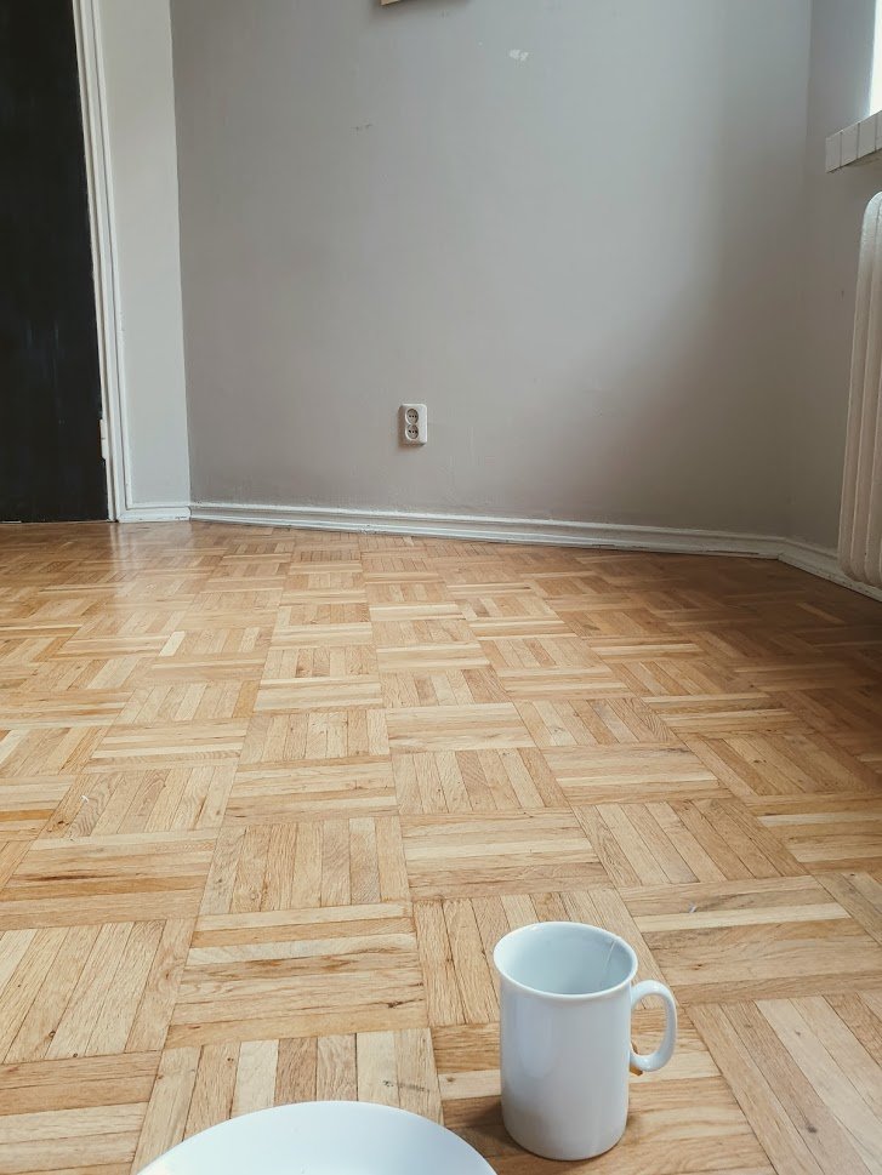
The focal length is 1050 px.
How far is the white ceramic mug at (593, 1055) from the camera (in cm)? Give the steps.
Endpoints: (581, 922), (581, 1160)
Real size ≈ 12.1 cm
Apparent size = 1160 - 922 = 238 px
Distance = focal length × real size / apparent size = 1050 × 12.1 / 238 = 53.4 cm
